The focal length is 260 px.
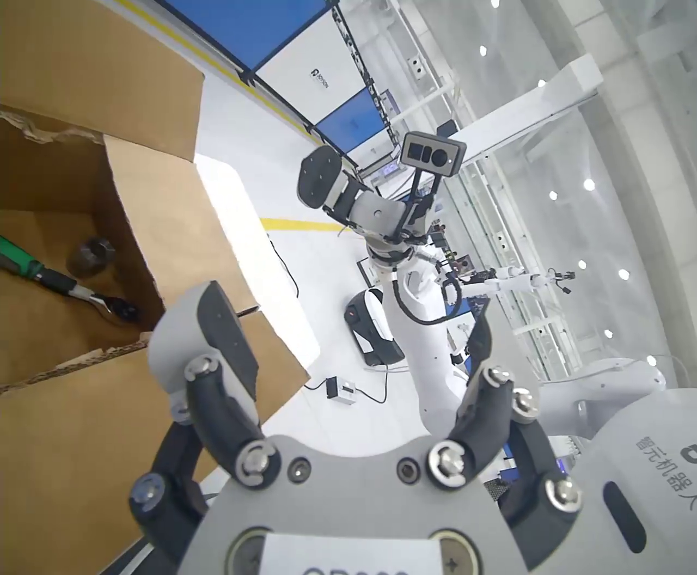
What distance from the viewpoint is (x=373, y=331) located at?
89.37 inches

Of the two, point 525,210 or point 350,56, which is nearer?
point 350,56

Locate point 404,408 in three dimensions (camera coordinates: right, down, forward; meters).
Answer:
(0.525, 1.300, 2.774)

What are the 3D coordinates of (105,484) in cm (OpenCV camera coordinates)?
(-15.9, 12.5, 14.9)

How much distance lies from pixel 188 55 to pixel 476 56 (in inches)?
229.73

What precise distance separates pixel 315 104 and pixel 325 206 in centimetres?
384.3

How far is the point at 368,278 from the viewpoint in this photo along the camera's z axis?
336.9 centimetres

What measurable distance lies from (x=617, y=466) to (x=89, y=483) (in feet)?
1.426

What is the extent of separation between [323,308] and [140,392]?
200.9 cm

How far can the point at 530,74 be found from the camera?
457.3cm

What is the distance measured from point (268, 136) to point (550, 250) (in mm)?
6258

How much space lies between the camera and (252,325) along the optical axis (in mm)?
336

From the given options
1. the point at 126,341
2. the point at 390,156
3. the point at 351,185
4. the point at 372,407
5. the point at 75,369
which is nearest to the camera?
the point at 75,369

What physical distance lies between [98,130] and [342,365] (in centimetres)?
198.9

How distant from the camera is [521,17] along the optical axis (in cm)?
444.1

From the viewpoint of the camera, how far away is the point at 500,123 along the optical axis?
507.8 cm

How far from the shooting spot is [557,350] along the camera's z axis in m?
5.840

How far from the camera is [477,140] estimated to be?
210.89 inches

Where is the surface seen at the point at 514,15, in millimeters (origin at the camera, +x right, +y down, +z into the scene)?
(3061, -5271, 4496)

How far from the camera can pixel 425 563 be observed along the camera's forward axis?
0.143 feet

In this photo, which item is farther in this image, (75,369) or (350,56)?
(350,56)

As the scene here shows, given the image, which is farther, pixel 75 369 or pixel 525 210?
pixel 525 210

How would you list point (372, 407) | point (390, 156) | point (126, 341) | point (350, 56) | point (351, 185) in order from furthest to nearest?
point (390, 156)
point (350, 56)
point (372, 407)
point (126, 341)
point (351, 185)
